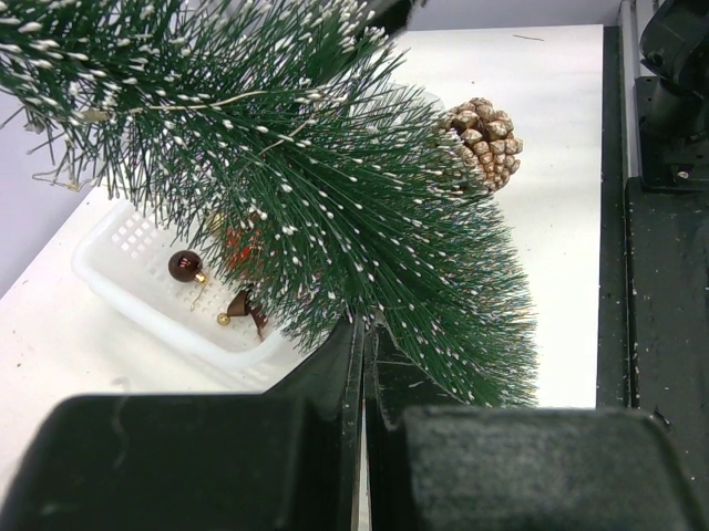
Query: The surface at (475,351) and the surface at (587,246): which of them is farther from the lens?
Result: surface at (587,246)
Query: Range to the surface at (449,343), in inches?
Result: 6.2
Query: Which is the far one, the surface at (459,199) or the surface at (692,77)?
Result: surface at (692,77)
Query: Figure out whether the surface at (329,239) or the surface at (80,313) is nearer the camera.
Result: surface at (329,239)
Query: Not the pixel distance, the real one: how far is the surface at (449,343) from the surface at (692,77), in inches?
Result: 16.7
